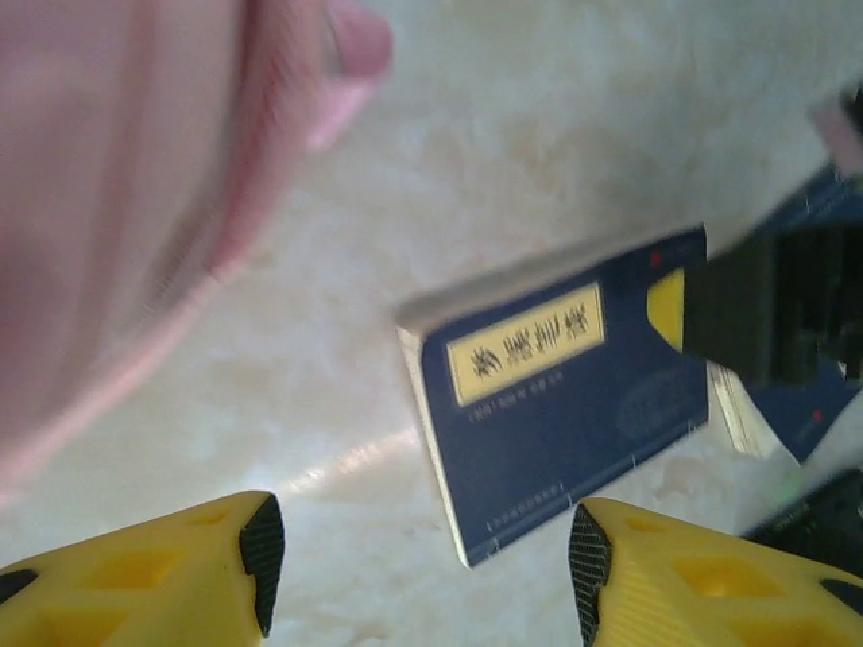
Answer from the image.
Prompt: Relative to the dark blue book cover near 801,414, is the camera's pointing error a rightward one? Return JSON.
Response: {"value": "no"}

Prompt: In normalised coordinates running from -1 at the right edge to +1 at the left edge, is the pink bag near 159,120's horizontal coordinate negative or positive? Return JSON.
Response: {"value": "positive"}

Prompt: What sign is the pink bag near 159,120's horizontal offset from centre if rightward counts as positive, negative or positive? Return JSON.
Response: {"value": "negative"}

